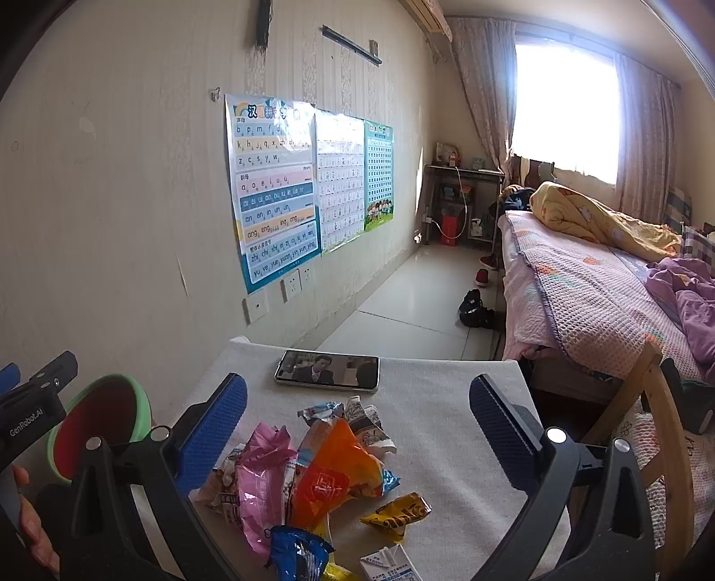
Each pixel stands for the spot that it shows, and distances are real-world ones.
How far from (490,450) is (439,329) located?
1.031 m

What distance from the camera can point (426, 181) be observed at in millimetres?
2167

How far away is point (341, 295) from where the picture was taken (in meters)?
1.307

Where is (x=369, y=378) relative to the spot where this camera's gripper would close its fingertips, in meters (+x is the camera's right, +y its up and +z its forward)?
(0.015, -0.079, 0.272)

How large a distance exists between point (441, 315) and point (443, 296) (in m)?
0.220

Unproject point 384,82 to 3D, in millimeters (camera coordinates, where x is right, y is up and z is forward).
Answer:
(150, 1234, 1174)

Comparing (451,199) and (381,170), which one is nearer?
(381,170)

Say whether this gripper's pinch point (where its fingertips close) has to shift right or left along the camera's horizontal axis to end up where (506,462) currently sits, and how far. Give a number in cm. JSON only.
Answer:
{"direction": "right", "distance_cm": 4.7}

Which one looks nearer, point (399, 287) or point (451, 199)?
point (399, 287)

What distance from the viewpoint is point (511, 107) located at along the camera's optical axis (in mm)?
1734

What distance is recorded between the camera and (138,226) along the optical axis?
1.402ft

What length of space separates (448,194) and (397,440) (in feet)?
8.142

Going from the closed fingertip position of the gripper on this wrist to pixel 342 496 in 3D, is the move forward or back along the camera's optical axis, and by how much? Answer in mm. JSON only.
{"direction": "forward", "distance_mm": 69}

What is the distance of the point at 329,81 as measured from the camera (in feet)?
2.669

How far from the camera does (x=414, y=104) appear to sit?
63.49 inches

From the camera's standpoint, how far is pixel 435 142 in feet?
7.328

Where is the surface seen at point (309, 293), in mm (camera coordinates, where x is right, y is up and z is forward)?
(-191, 33, 1074)

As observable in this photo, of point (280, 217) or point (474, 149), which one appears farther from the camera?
point (474, 149)

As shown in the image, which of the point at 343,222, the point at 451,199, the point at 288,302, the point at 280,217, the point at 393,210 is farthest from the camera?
the point at 451,199

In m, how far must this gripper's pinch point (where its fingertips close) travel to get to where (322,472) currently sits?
0.130

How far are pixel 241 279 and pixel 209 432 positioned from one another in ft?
2.425

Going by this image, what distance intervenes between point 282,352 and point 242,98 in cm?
67.0

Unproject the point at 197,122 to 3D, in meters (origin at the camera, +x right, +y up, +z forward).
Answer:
(-0.382, 0.427, 0.466)

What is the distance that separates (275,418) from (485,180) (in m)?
2.596

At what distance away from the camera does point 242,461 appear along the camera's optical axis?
0.654 ft

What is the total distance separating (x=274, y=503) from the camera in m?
0.182

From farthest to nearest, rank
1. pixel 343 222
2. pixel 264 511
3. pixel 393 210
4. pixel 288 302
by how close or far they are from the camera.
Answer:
pixel 393 210 > pixel 343 222 > pixel 288 302 > pixel 264 511
